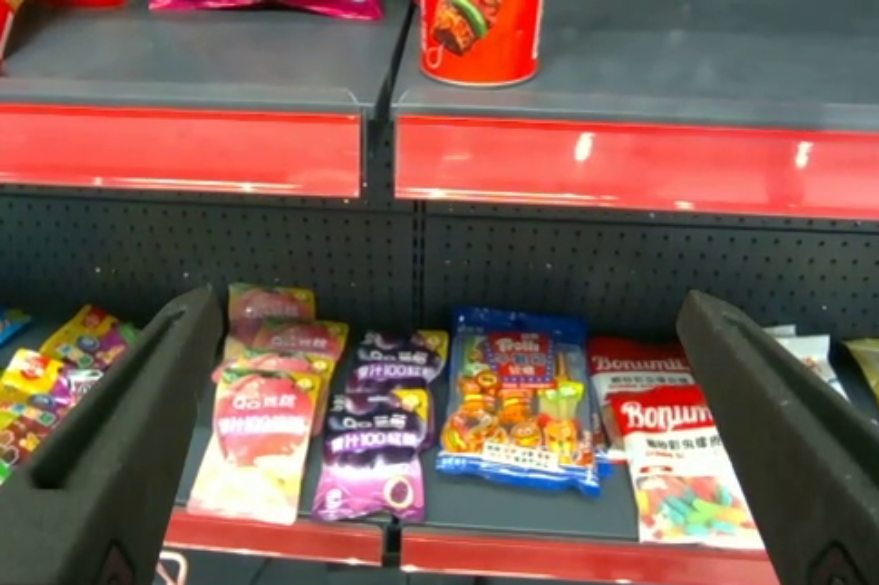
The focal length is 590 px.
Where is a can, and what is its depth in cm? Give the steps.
Position in the image: (479, 33)
Endpoints: (423, 43), (537, 43)
Size in pixels = 537 - 423 = 114 px
Actual size ≈ 6.0 cm
Distance from the camera = focal length * actual size / size in pixels = 590 * 6.0 / 114 = 31.1 cm
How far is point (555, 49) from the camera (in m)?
0.348
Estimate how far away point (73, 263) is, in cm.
75.2
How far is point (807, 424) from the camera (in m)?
0.091
